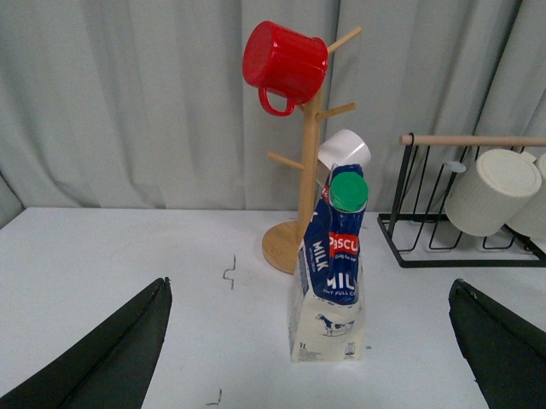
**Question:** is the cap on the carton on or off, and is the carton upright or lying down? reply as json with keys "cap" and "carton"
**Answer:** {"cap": "on", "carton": "upright"}

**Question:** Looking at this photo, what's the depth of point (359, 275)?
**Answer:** 295 mm.

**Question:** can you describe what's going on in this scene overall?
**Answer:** A white tabletop holds a blue and white milk carton, with a wooden mug tree behind it carrying a red mug and a white one. To the right is a black wire rack with a wooden rail and white cups in it. Pale grey curtains hang at the back, and two dark gripper fingers poke in from the bottom corners.

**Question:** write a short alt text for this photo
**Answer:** A carton with a green cap stands on a white table in front of a wooden mug tree, with a black wire rack off to the right.

